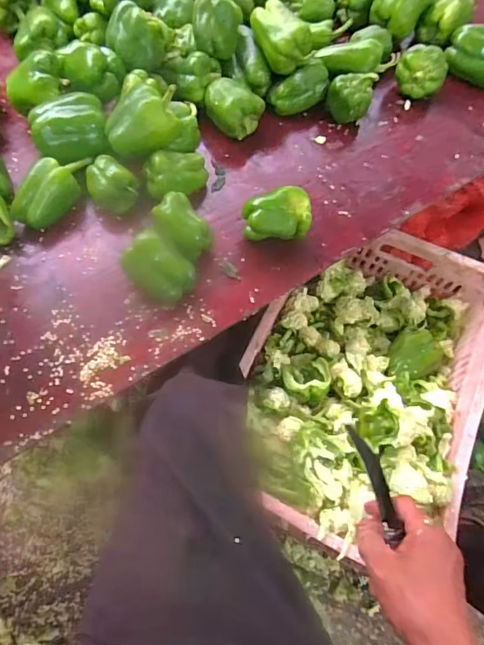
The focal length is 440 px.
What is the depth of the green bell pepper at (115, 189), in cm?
67.8
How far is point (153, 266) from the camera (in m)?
0.56
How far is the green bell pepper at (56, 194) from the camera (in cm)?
66.8
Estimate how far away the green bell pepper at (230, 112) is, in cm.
75.3
